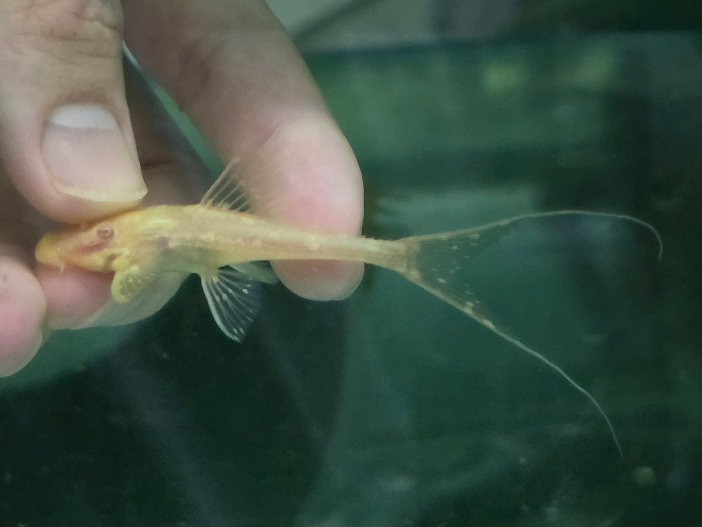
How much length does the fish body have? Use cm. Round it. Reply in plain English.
About 9 cm, I think.

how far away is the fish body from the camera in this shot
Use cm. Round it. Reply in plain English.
10 cm.

